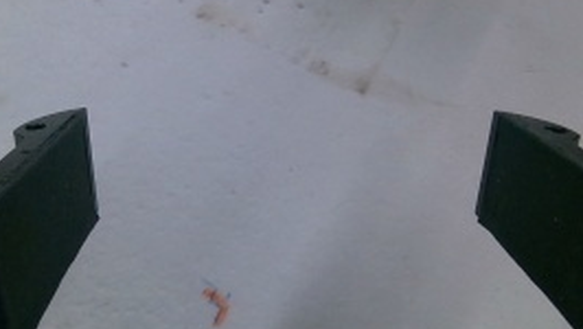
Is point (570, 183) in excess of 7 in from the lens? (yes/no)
No
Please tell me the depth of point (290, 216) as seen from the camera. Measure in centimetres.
Point (290, 216) sits about 15.7 cm away.
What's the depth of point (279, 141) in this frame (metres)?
0.168 m or so.
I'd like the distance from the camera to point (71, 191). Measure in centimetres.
That's 9.1 cm.
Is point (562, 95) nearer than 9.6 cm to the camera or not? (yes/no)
No
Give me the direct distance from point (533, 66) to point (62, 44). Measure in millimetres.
Looks like 184 mm.
